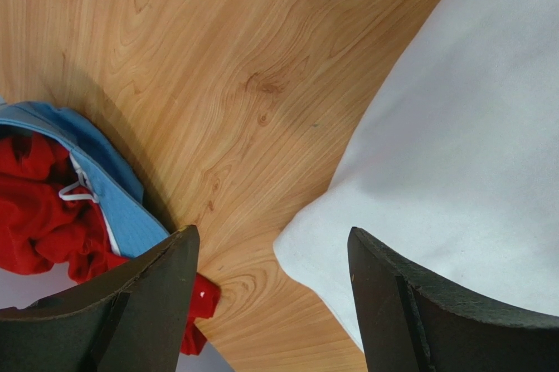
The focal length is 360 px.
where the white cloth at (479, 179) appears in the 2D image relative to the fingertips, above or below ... Above
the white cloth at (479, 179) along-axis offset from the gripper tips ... 2.3 centimetres
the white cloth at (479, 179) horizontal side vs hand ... Right
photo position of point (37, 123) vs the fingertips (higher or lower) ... Higher
